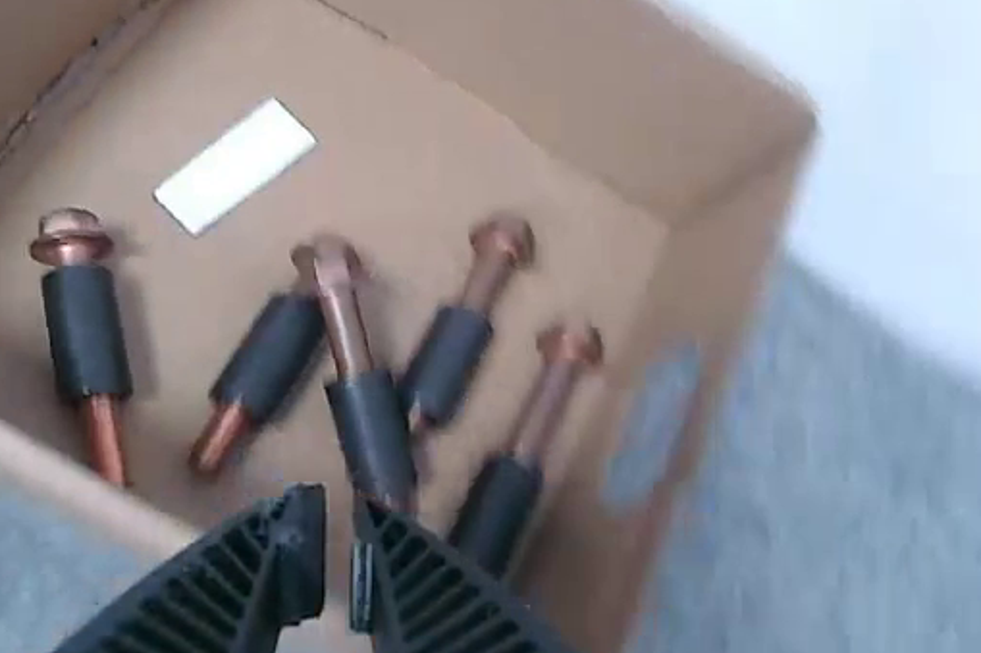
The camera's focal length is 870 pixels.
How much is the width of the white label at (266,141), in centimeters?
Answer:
1.9 cm.
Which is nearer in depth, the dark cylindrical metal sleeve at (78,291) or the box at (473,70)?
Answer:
The dark cylindrical metal sleeve.
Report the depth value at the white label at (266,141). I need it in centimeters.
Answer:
26.0 cm.
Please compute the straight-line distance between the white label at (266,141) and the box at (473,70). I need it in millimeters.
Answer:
70 mm.
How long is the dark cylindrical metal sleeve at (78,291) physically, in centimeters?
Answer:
3.4 cm.
